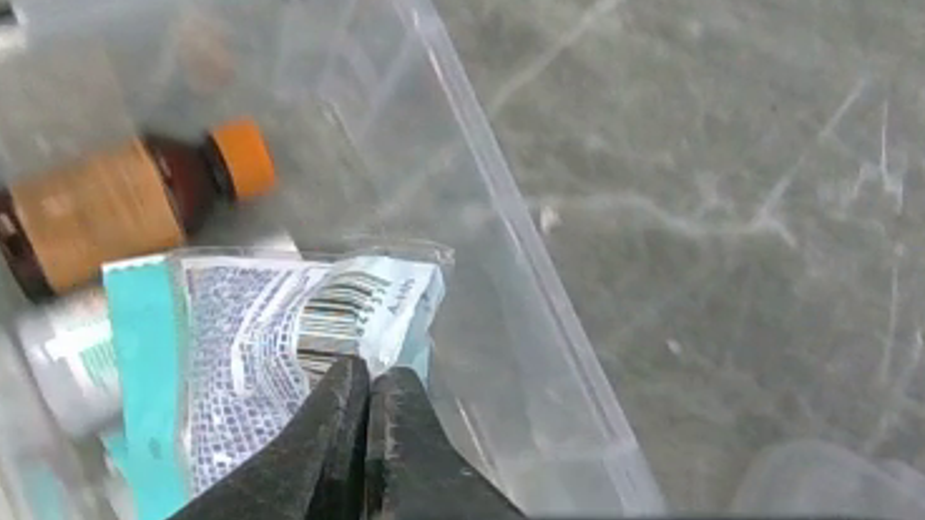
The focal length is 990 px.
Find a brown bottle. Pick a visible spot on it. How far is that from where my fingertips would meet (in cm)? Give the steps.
Where the fingertips would meet: pixel (392, 371), depth ≈ 14.9 cm
Brown bottle: pixel (139, 197), depth ≈ 34.4 cm
Forward = object depth − fingertip depth = 34.4 − 14.9 = 19.5 cm
Right of the fingertips ≈ -9.2 cm
Down from the fingertips ≈ -3.8 cm
Straight-line distance = √(forward² + right² + down²) = √(19.5² + (-9.2)² + (-3.8)²) = 21.9 cm
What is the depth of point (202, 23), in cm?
30.7
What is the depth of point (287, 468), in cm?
9.8
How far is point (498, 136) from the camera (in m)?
0.43
